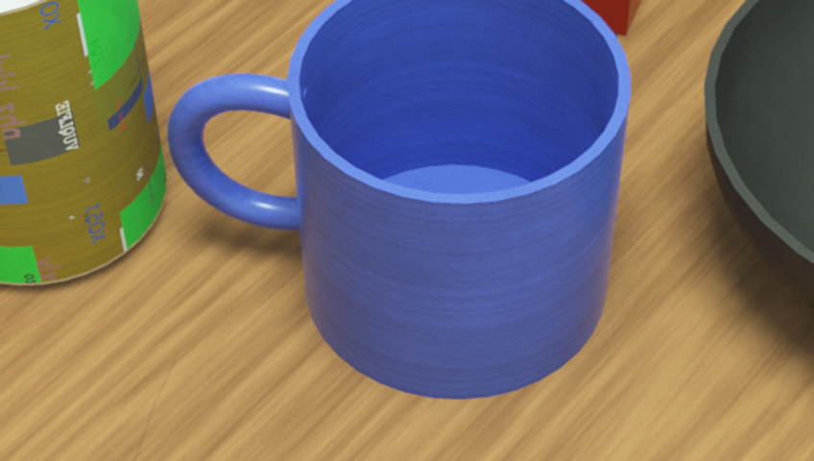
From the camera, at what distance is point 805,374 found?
1.584 ft

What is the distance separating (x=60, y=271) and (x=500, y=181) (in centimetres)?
13.3

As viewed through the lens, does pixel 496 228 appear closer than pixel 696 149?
Yes

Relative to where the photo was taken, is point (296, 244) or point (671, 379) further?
point (296, 244)

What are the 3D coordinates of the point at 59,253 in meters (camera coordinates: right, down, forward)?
(-0.098, 0.006, 0.493)

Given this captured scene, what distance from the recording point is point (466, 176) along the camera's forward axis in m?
0.528

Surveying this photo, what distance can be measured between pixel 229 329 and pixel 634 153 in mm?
139

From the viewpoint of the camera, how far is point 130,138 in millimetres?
485

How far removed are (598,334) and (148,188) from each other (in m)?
0.136

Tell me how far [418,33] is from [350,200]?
77mm

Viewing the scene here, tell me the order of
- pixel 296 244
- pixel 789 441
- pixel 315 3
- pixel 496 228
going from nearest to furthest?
1. pixel 496 228
2. pixel 789 441
3. pixel 296 244
4. pixel 315 3

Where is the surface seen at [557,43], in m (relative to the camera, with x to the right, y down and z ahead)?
(0.041, -0.051, 0.479)

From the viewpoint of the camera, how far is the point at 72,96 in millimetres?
456

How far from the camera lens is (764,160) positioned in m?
0.515

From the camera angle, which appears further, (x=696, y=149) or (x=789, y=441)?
(x=696, y=149)

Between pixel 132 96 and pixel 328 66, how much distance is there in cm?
5.5

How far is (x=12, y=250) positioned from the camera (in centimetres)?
49.0

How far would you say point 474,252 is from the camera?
43.2 centimetres

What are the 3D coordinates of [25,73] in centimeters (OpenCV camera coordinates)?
(-9.7, -4.0, 44.3)

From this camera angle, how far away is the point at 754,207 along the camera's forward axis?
0.453 meters

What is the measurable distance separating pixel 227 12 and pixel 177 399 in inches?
6.27

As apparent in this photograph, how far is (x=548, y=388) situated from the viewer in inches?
18.92

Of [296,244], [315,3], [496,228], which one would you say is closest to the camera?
[496,228]
